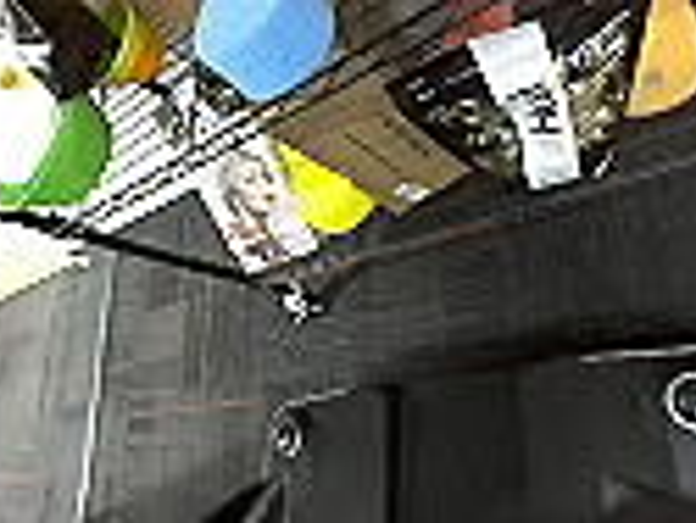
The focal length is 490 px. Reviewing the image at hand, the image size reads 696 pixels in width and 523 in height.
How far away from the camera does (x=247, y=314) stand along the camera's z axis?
4.265ft

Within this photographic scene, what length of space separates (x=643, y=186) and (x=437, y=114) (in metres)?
0.45

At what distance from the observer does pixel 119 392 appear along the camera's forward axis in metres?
1.61

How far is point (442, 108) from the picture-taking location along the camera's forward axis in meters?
0.52

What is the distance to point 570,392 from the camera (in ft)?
1.70

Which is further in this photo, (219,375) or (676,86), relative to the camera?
(219,375)

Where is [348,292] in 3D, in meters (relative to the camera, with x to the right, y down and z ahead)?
(0.001, 0.069, 1.101)

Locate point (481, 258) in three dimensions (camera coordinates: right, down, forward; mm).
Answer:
(255, -5, 920)

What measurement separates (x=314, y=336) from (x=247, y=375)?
0.781ft

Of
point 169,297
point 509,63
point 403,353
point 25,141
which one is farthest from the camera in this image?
point 169,297

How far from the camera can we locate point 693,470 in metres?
0.43

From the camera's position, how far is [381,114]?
57.8cm

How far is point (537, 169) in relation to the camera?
1.998ft

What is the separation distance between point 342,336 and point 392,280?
171 mm

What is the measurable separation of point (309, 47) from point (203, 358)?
1.13 m

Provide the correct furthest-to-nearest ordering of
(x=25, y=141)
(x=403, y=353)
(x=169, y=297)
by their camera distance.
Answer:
(x=169, y=297) → (x=403, y=353) → (x=25, y=141)

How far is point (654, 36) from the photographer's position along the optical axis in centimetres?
52.4

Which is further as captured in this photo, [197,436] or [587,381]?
[197,436]

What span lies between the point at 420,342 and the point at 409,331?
3.5cm

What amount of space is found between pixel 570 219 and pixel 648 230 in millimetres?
122

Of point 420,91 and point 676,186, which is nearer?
point 420,91

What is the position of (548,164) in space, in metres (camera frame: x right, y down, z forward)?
(0.247, -0.120, 0.592)

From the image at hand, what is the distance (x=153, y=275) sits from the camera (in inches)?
64.81
